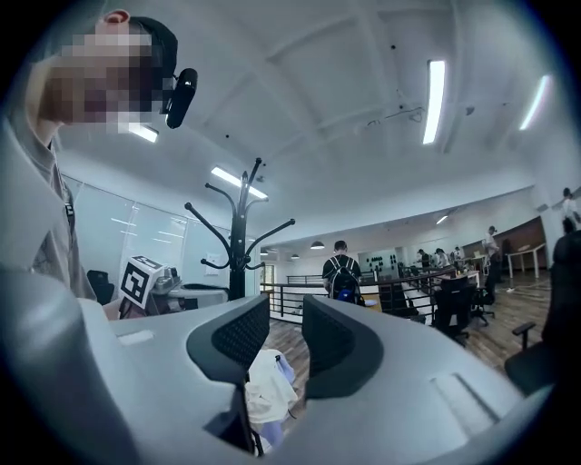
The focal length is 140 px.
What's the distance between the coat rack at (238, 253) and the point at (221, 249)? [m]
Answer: roughly 2.93 metres
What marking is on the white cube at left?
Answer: A black and white square marker
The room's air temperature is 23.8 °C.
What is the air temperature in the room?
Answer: The air temperature in the room is 23.8 °C.
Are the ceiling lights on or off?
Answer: The ceiling lights are on.
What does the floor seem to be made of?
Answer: Wood or wood-look planks
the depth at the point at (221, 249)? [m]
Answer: Looks like 2.98 metres.
